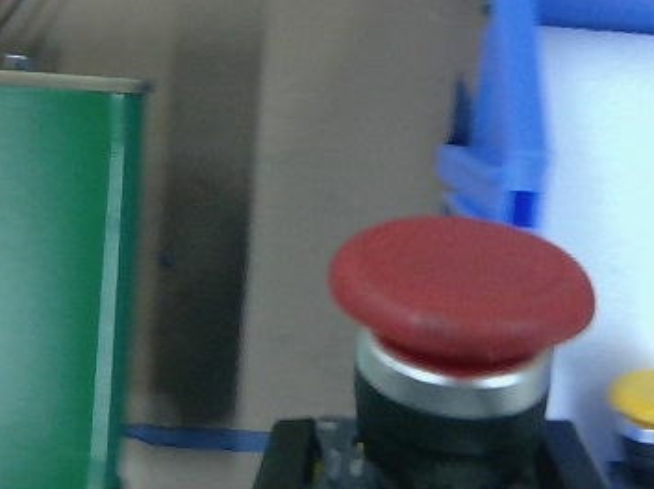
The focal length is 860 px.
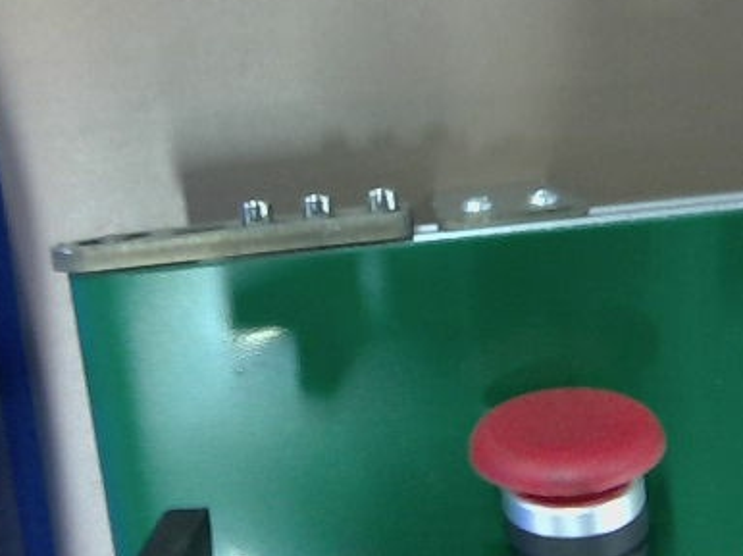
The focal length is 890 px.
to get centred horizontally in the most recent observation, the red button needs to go left.
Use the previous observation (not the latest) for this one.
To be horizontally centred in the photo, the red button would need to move left.
